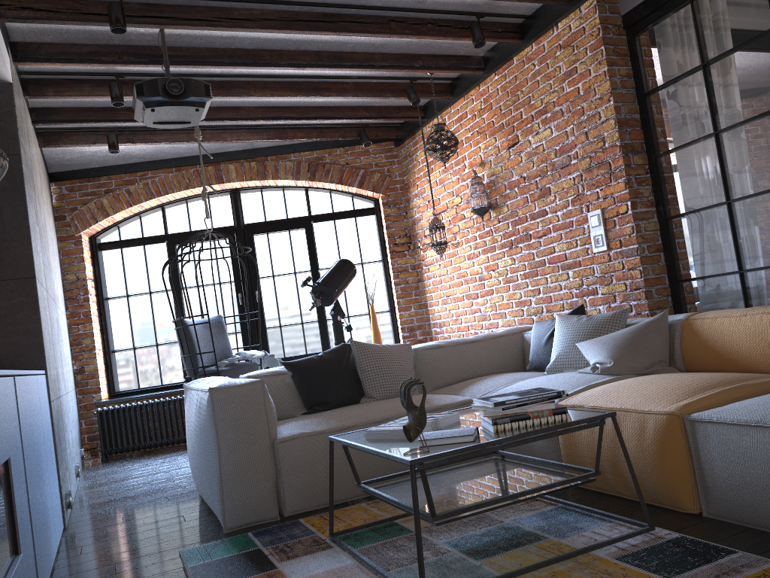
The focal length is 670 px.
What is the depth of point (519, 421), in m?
2.249
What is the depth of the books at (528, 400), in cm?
226.8
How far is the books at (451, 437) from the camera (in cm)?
213.3
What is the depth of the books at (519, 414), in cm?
226.2
